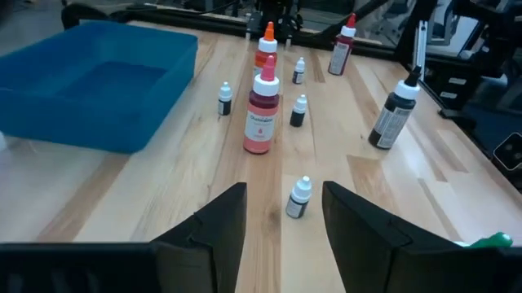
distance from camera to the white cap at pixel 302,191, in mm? The white cap at pixel 302,191 sits about 250 millimetres away.
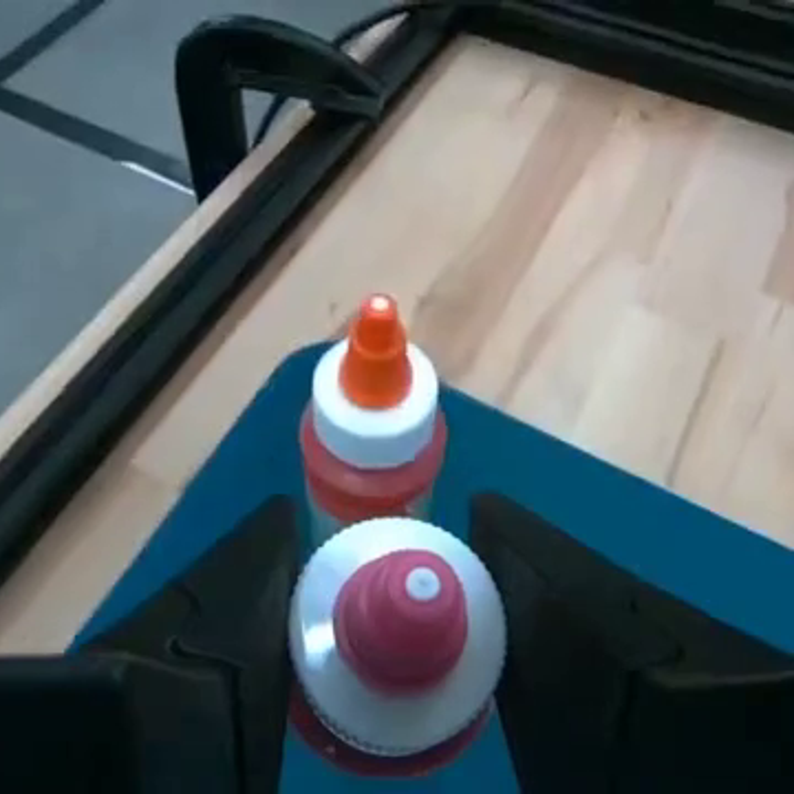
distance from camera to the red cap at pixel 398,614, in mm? The red cap at pixel 398,614 sits about 77 millimetres away.
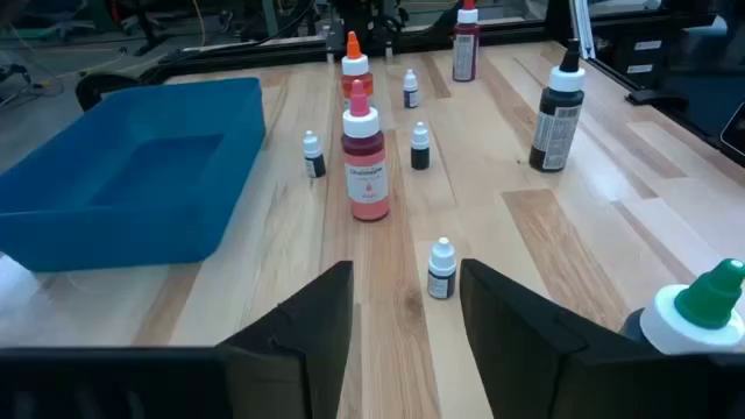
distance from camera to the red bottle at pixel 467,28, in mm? The red bottle at pixel 467,28 sits about 531 millimetres away.
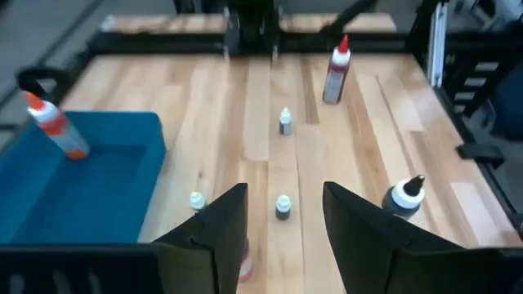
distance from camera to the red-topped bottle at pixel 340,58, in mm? The red-topped bottle at pixel 340,58 sits about 433 millimetres away.
